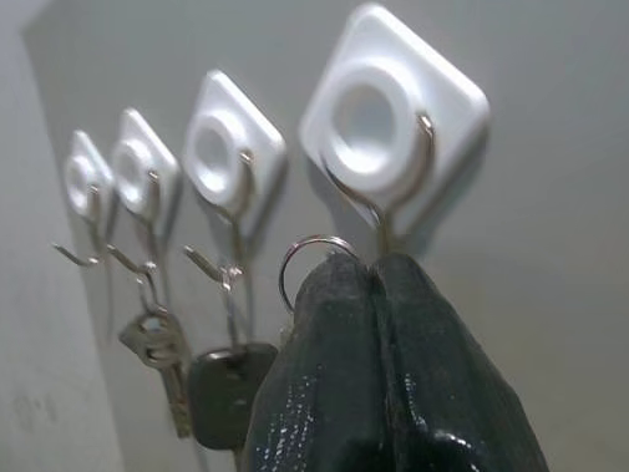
> From the viewpoint of this shot, is the spot at pixel (x=574, y=277) under 5 cm away? Answer yes or no.
no
> From the viewpoint of this shot, is the spot at pixel (x=577, y=23) under 20 cm away? Answer yes or no.
yes
> From the viewpoint of this shot, is the spot at pixel (x=410, y=385) under 9 cm away? Answer yes or no.
yes
> From the viewpoint of this shot, is the spot at pixel (x=603, y=75) under 20 cm away? Answer yes or no.
yes
> From the viewpoint of this shot, is the spot at pixel (x=79, y=277) under 45 cm away? Answer yes or no.
yes
> From the viewpoint of this shot, is the spot at pixel (x=336, y=310) under 17 cm away? Answer yes or no.
yes
> Compute the depth of the spot at pixel (x=407, y=320) in camera coordinates. No need to be exact. Use a full sentence.
The spot at pixel (x=407, y=320) lies at roughly 7 cm from the camera.
> how far apart the spot at pixel (x=336, y=310) and the spot at pixel (x=79, y=277)
No need to be exact. Use a full sentence.
Taking depth into account, the spot at pixel (x=336, y=310) and the spot at pixel (x=79, y=277) are 26 cm apart.
